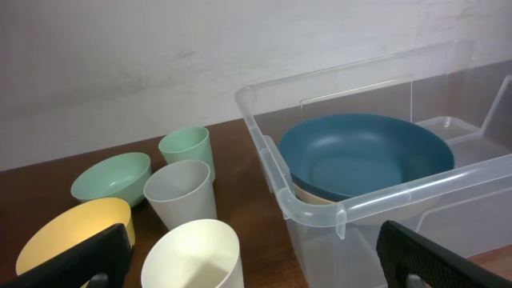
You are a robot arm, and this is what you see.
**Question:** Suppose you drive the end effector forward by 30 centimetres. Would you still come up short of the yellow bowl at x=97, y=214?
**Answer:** no

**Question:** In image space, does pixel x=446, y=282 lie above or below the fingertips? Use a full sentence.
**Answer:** Pixel x=446, y=282 appears below the fingertips in the photo.

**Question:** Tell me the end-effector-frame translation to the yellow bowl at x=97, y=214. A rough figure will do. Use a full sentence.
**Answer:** The fingertips will meet the yellow bowl at x=97, y=214 after a gripper-frame move of 21 centimetres left, 16 centimetres down and 19 centimetres forward.

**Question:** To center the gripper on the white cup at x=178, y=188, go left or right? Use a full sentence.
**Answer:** Horizontally, the white cup at x=178, y=188 is offset from the gripper to the left.

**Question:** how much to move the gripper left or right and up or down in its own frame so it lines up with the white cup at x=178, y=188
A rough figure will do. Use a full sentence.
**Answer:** The sideways and vertical offset from the gripper's axis to the white cup at x=178, y=188 is 10 centimetres left and 12 centimetres down.

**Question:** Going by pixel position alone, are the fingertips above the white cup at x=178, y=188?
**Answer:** No.

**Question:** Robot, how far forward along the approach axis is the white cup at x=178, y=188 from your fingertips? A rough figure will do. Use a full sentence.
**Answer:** The axial distance from the jaws to the white cup at x=178, y=188 is 20 centimetres.

